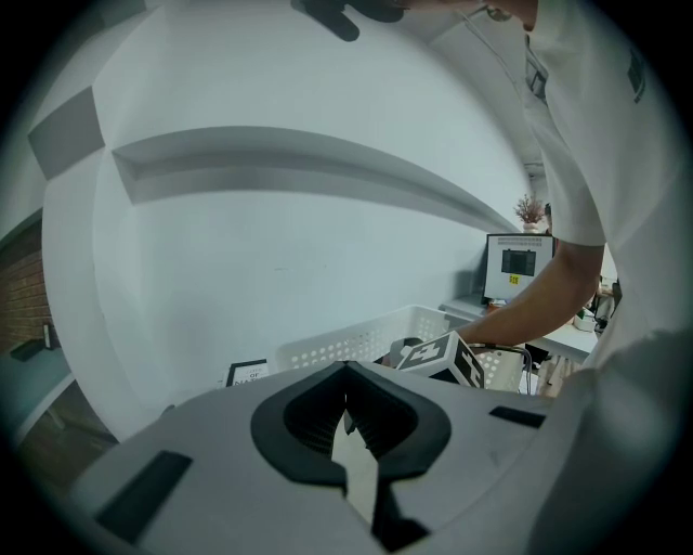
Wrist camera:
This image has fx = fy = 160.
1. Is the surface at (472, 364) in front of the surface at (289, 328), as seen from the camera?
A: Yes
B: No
A
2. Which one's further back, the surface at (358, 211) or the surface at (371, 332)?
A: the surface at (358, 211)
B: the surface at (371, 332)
A
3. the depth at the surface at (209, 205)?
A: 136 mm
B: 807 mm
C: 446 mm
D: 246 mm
C
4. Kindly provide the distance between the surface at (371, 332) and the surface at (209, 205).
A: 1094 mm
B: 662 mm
B
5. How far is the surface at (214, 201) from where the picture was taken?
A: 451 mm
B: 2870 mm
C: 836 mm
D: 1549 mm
A
